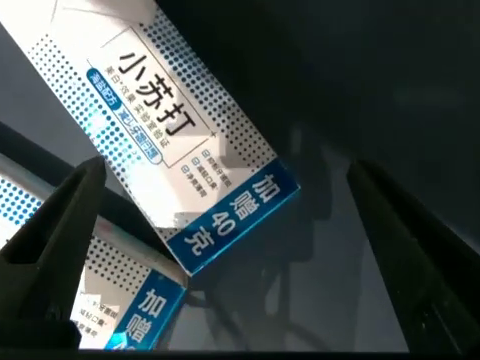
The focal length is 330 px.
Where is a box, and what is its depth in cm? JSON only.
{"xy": [204, 176], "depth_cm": 12.6}
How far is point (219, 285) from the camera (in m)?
0.162
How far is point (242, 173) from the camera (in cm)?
12.5
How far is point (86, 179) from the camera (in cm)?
10.5
